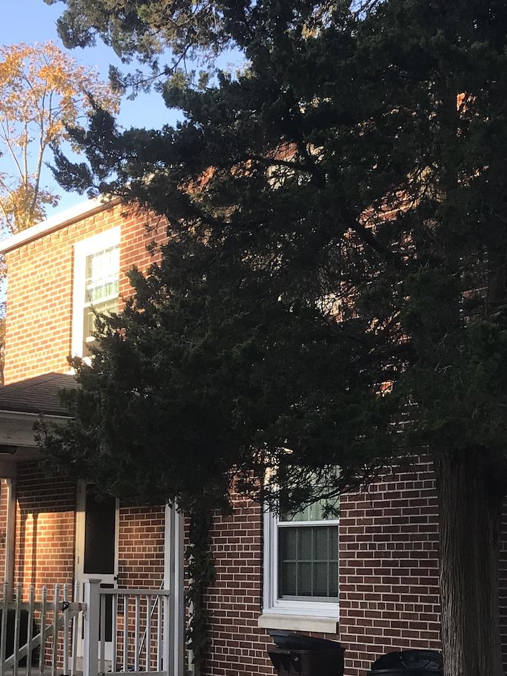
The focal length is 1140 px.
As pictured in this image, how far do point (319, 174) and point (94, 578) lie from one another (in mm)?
5536

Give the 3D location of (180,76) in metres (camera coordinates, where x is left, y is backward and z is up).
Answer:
(0.59, -9.21, 2.06)

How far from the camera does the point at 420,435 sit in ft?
20.7

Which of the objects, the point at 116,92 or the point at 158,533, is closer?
the point at 116,92

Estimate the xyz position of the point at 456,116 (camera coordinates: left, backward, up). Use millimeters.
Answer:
(-1196, -7046, 1303)

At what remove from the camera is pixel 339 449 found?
6.79 m

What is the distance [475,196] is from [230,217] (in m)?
1.74

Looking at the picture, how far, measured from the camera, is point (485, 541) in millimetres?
8318

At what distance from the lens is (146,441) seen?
7247 mm

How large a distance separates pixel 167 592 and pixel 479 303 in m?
5.83

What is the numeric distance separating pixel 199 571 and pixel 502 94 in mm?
6671

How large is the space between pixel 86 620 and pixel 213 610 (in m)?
1.47

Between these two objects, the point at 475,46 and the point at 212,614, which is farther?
the point at 212,614

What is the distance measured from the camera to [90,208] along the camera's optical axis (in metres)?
15.2

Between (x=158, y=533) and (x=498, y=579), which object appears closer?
(x=498, y=579)

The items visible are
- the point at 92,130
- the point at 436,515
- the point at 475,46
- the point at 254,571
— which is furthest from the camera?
the point at 254,571

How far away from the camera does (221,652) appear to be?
11655 mm

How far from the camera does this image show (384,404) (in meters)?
6.62

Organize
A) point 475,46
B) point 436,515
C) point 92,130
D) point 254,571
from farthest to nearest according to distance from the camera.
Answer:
1. point 254,571
2. point 436,515
3. point 92,130
4. point 475,46

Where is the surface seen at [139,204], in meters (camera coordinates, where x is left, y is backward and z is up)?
(0.80, -8.05, 0.93)

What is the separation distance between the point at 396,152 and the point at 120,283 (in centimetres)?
782

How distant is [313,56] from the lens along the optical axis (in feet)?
23.4

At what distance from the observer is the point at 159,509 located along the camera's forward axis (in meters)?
12.7
